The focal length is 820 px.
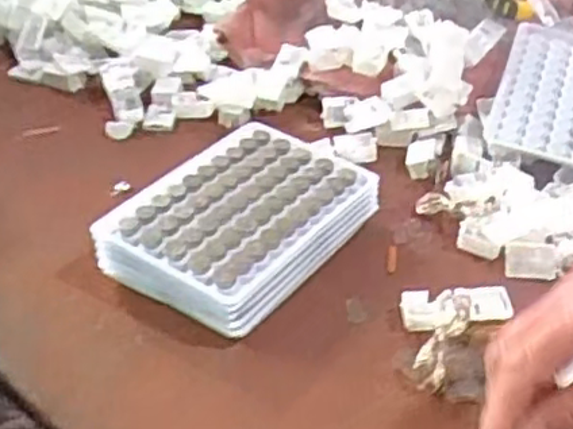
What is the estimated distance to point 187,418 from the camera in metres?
0.381

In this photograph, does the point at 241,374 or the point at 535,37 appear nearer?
the point at 241,374

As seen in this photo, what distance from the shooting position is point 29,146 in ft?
1.822

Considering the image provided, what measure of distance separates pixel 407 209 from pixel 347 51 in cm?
13.7

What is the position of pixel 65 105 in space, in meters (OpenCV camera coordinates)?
(-0.146, -0.073, 0.582)

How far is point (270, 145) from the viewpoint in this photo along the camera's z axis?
19.23 inches

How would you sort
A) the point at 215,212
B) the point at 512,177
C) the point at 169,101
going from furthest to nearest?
the point at 169,101 → the point at 512,177 → the point at 215,212

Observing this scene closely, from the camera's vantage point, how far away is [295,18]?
0.634 meters

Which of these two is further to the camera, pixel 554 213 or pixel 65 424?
pixel 554 213

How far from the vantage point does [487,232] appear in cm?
46.1

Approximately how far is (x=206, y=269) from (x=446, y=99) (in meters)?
0.229

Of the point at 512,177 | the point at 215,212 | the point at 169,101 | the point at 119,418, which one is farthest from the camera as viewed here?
the point at 169,101

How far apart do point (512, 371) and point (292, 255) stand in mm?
158

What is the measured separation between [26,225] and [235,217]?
5.22 inches

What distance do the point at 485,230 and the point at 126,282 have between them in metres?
0.198

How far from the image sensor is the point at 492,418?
30.5 centimetres

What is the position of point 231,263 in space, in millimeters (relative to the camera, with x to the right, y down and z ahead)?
(-26, 24, 410)

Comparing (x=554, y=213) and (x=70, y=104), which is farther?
(x=70, y=104)

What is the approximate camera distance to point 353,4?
1.981ft

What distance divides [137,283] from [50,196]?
113 millimetres

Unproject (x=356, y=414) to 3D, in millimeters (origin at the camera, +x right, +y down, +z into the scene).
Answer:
(32, 93, 378)

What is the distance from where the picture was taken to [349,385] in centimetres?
39.2

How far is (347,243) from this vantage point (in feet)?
1.524
